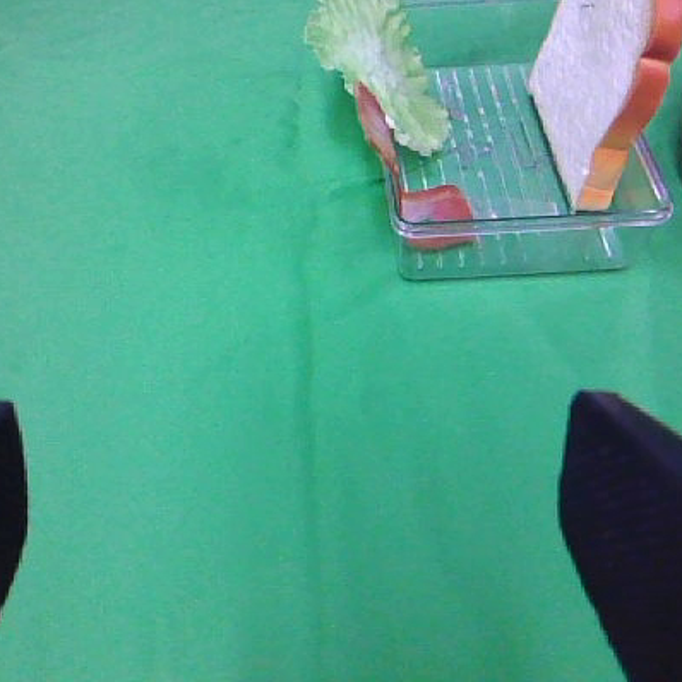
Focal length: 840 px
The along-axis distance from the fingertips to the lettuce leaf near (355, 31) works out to 0.381 meters.
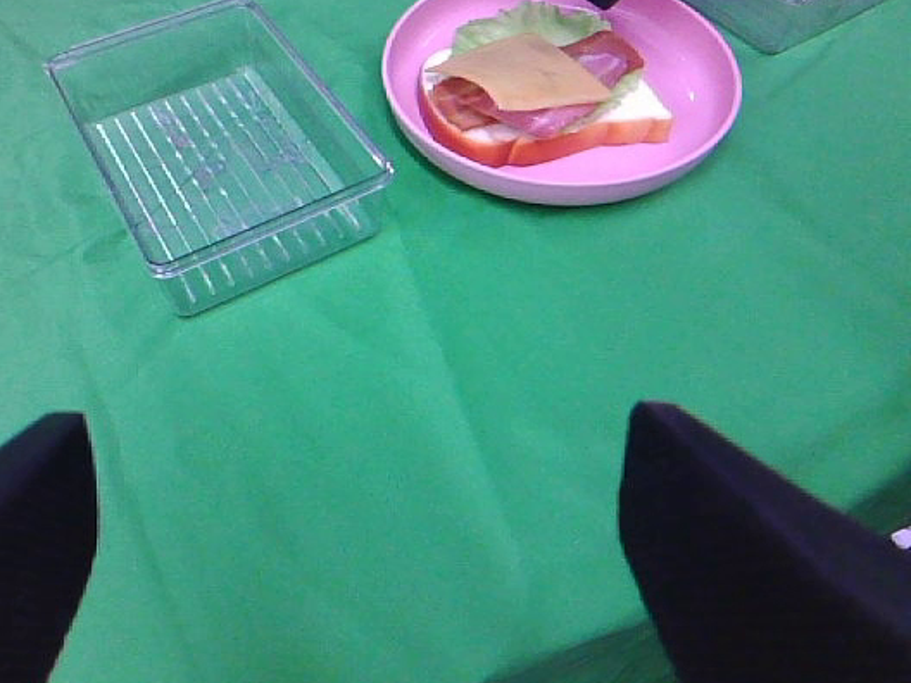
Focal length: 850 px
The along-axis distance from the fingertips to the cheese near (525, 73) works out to 0.407 meters.
